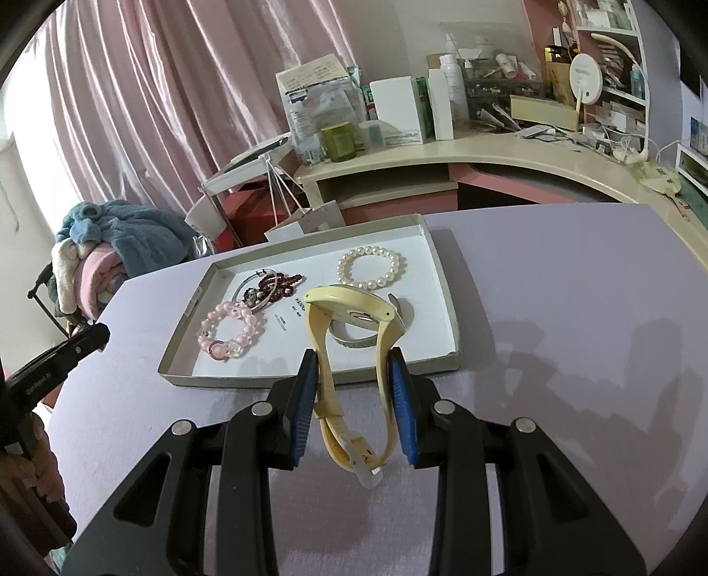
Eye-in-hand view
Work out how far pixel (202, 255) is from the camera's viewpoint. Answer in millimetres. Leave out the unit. 842
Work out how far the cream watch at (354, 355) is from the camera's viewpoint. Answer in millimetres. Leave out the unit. 226
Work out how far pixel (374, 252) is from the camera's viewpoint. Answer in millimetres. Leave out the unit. 311
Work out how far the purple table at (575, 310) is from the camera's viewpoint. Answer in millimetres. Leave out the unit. 187
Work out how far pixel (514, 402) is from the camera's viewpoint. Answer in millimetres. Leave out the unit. 157
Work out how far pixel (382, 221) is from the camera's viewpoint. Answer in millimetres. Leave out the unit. 315
